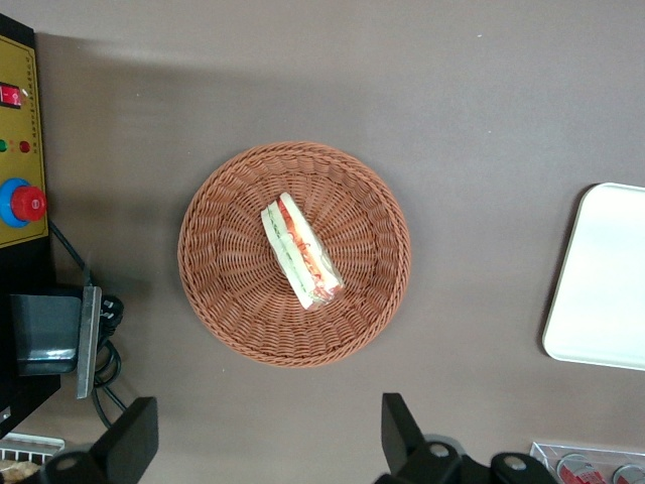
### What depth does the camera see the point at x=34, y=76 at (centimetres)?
around 48 centimetres

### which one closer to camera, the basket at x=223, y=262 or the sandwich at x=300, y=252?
the sandwich

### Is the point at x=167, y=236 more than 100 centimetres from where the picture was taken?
no

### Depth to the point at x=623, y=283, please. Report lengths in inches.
around 22 inches

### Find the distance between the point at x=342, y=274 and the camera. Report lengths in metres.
around 0.54 metres

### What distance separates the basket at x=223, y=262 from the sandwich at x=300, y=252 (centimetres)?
around 14 centimetres

